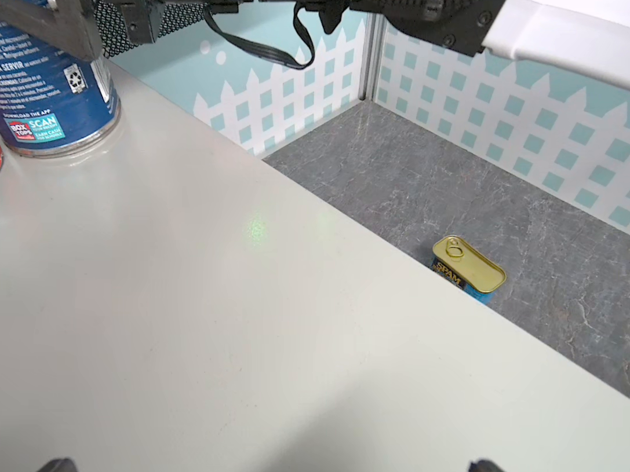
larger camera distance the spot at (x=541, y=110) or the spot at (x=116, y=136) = spot at (x=541, y=110)
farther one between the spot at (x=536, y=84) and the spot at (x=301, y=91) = spot at (x=301, y=91)
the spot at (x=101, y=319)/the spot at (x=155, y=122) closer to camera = spot at (x=101, y=319)
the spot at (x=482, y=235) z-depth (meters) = 0.702
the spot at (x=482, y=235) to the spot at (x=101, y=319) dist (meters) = 0.655
